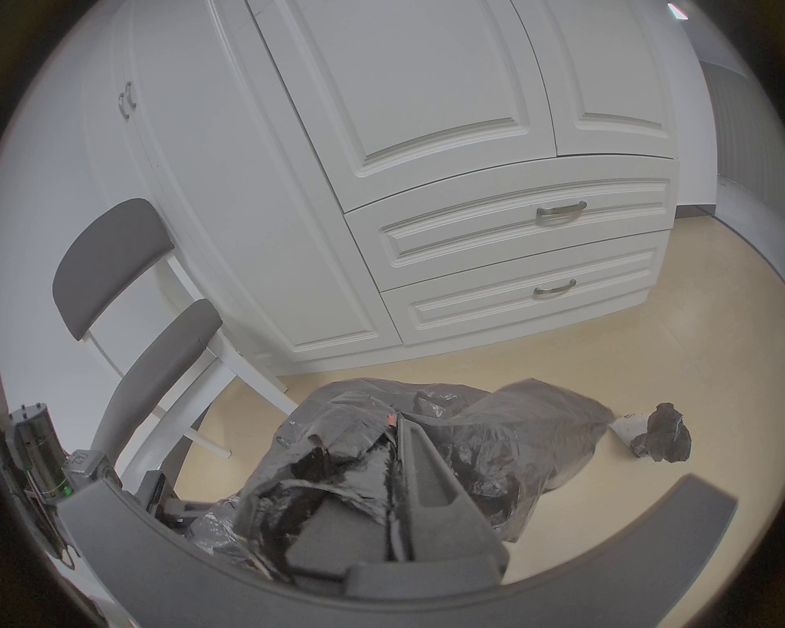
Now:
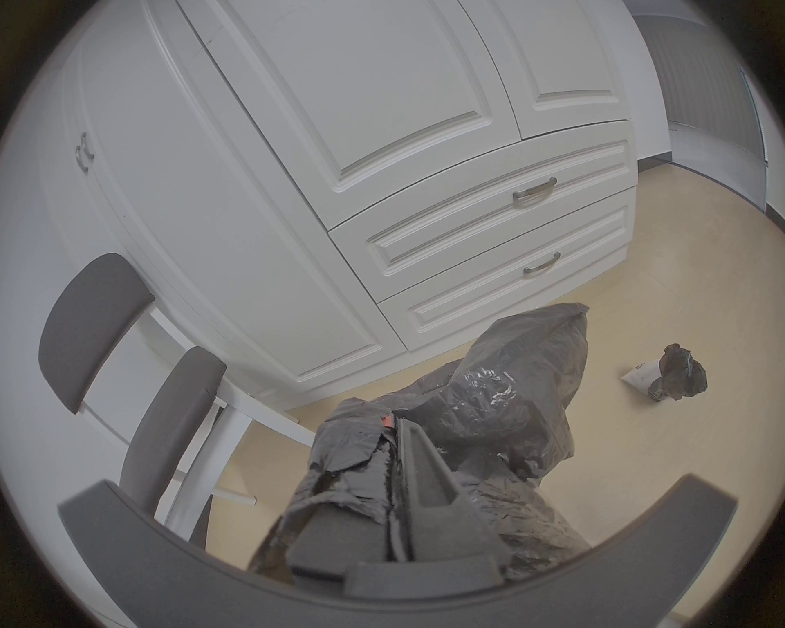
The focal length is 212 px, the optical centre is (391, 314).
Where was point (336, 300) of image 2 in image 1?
[342, 281]
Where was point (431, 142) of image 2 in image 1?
[461, 143]
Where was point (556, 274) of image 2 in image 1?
[568, 302]
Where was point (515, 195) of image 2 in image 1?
[540, 212]
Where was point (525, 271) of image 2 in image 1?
[536, 292]
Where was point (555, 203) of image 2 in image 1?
[580, 229]
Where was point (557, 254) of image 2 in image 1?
[573, 281]
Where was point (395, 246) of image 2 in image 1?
[407, 240]
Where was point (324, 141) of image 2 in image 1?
[354, 125]
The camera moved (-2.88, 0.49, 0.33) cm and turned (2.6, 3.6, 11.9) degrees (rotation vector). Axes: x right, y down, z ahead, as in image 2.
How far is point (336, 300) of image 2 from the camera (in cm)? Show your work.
Same point in image 1: (342, 281)
Lens distortion: small
Without the rotation = (342, 281) rotated by (-2.6, -3.6, -11.9) degrees = (323, 303)
Shift in x = 323 - 336 = -13 px
Pixels from centre = 323 - 391 = -68 px
Depth = (focal length * move right - pixels from centre * move ahead) / shift = (212 * (-2.88) - (-68) * 0.33) / (-13) = (-610.56 - (-22.44)) / (-13) = -588.12 / (-13) = 45.2 cm
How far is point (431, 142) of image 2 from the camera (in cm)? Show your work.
Same point in image 1: (461, 143)
Lens distortion: too large to triangulate
Depth by eye: about 28.3 cm
